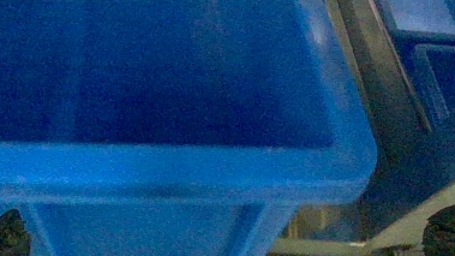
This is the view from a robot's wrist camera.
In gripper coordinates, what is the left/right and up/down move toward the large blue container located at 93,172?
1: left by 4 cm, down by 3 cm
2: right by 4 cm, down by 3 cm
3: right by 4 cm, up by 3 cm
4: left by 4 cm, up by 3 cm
1
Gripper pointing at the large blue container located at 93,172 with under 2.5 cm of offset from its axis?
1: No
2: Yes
1
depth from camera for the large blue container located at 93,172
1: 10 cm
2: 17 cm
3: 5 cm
2
